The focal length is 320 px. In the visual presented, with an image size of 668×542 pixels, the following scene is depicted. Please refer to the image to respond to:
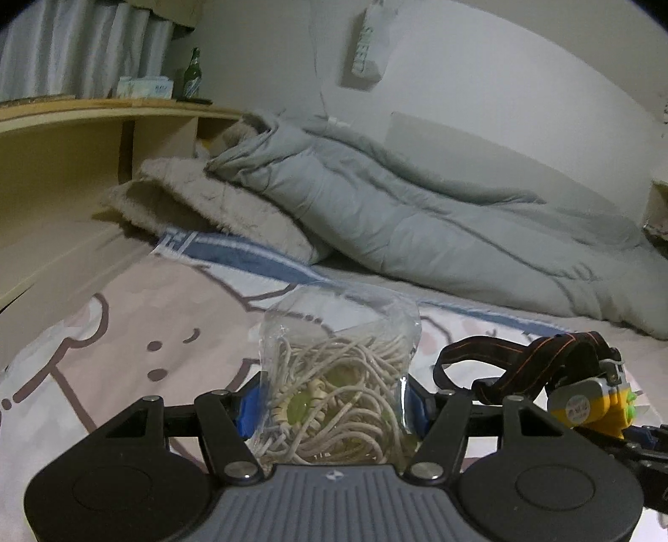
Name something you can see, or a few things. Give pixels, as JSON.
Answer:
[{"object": "headlamp", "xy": [587, 397]}]

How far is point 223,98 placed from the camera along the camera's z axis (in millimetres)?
1070

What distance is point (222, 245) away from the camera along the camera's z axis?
0.55 m

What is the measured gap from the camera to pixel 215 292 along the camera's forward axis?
459 millimetres

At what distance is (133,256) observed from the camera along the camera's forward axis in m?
0.52

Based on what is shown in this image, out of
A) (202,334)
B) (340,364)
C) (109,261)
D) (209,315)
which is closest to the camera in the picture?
(340,364)

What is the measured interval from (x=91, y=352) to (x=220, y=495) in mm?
342

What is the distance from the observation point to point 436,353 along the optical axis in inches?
16.73

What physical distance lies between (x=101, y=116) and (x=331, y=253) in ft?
1.94

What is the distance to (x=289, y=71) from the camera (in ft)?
3.35

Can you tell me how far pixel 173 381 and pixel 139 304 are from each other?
0.15 metres

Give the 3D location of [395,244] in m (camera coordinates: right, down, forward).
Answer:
(0.131, -0.058, 0.665)

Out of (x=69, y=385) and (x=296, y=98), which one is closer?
(x=69, y=385)

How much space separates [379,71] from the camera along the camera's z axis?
93.8 cm

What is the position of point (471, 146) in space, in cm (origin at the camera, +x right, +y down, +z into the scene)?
(51.7, -48.8, 106.1)

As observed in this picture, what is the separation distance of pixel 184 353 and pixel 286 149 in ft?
1.44

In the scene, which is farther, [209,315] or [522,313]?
[522,313]

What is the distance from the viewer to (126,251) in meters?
0.53
